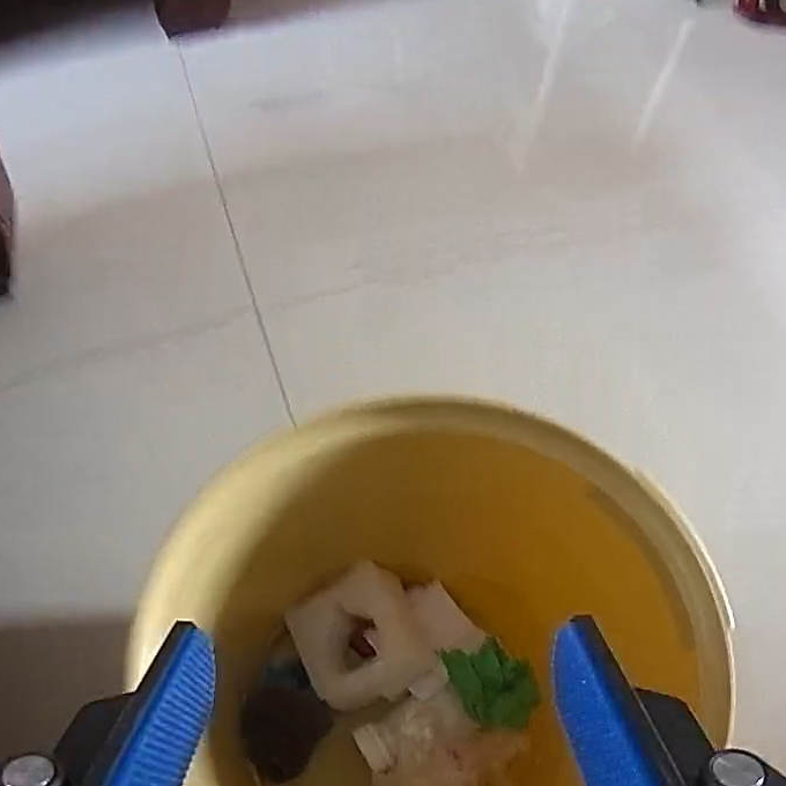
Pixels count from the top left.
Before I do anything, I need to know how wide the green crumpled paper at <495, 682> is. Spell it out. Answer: Fifty-eight millimetres.
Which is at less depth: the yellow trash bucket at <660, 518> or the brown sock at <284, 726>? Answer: The yellow trash bucket.
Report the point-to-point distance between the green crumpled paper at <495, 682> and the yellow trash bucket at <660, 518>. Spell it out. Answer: Two hundred thirteen millimetres.
